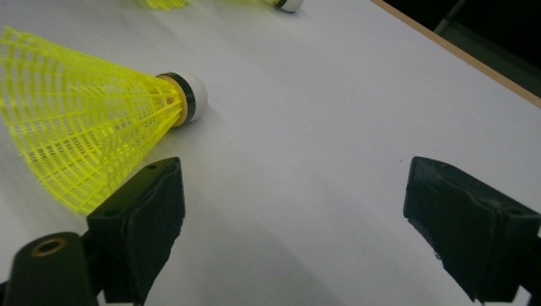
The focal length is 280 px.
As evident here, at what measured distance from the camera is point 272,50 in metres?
0.225

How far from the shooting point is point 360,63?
0.826 feet

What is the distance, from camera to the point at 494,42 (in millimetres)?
1272

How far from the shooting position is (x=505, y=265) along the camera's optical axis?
61mm

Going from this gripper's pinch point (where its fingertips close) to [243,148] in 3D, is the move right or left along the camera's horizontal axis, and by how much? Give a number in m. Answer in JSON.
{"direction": "left", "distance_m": 0.024}

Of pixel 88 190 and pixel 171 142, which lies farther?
pixel 171 142

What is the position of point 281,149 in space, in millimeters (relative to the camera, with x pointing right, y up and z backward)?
(7, 2, -164)

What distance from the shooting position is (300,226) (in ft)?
0.451

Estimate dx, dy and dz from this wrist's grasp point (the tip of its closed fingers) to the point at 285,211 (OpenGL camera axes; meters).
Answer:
(-0.001, -0.023, -0.028)

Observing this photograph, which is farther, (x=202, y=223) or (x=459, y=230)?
(x=202, y=223)

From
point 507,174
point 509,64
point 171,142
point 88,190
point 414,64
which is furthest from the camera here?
point 509,64

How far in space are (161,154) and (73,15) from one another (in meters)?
0.130

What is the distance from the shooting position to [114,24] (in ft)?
0.630

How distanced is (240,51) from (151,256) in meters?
0.177

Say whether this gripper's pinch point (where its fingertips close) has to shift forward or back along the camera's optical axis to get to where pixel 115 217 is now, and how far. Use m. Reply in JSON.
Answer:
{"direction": "back", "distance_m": 0.054}

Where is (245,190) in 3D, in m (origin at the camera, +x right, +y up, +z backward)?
(-0.012, -0.019, -0.141)

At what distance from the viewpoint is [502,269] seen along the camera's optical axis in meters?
0.061

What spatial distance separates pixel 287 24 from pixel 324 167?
0.161 meters

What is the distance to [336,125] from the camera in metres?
0.190

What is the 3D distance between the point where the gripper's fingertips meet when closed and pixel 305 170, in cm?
4.9

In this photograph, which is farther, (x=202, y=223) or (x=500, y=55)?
(x=500, y=55)

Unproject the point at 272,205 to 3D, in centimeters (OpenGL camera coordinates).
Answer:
(0.1, -2.7, -14.0)

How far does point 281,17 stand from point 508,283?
0.857 feet

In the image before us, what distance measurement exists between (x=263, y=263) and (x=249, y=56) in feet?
0.499

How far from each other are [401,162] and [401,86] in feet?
0.313

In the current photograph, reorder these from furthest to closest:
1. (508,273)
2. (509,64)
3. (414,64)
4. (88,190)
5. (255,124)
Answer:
1. (509,64)
2. (414,64)
3. (255,124)
4. (88,190)
5. (508,273)

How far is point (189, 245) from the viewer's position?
11.8 centimetres
